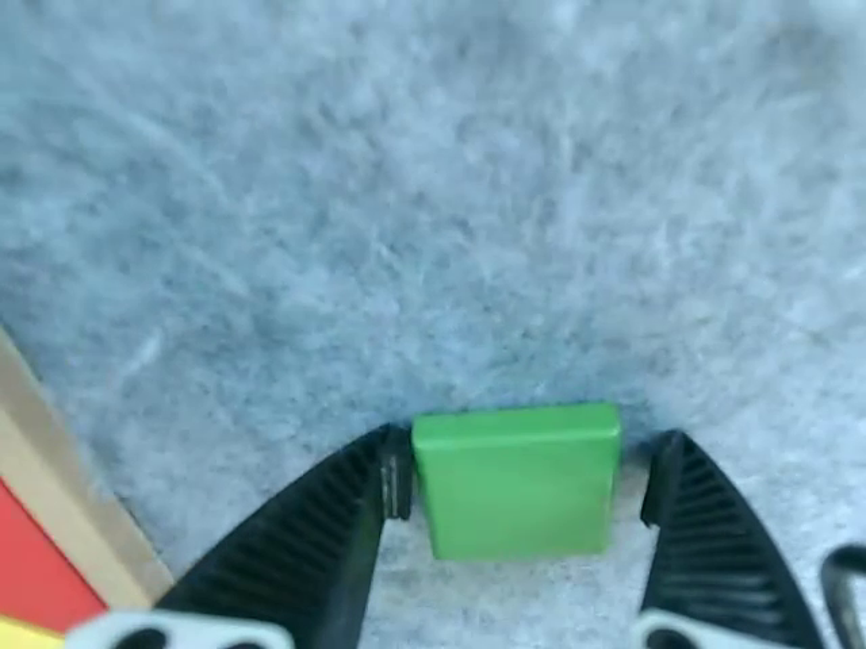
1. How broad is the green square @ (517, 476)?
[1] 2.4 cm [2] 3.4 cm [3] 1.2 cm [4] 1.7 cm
[2] 3.4 cm
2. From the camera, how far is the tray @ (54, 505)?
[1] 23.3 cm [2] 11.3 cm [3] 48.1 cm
[2] 11.3 cm
